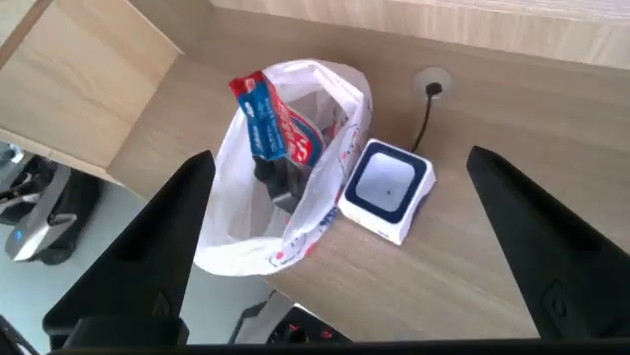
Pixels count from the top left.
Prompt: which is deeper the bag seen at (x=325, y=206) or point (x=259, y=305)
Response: Point (x=259, y=305), I'd say.

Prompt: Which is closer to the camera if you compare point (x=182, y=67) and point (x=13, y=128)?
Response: Looks like point (x=13, y=128).

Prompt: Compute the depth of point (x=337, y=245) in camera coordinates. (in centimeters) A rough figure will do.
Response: I'd estimate 47 centimetres.

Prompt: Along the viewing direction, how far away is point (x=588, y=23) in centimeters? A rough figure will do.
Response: Roughly 37 centimetres from the viewpoint.

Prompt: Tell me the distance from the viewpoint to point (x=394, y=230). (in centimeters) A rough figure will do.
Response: Close to 40 centimetres.

